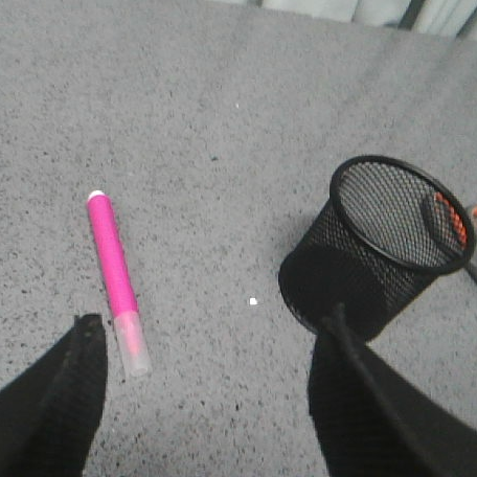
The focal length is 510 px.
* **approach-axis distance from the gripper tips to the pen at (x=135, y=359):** 0.146 m
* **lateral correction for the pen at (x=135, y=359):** left
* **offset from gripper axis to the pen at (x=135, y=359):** left 0.042 m, then down 0.112 m
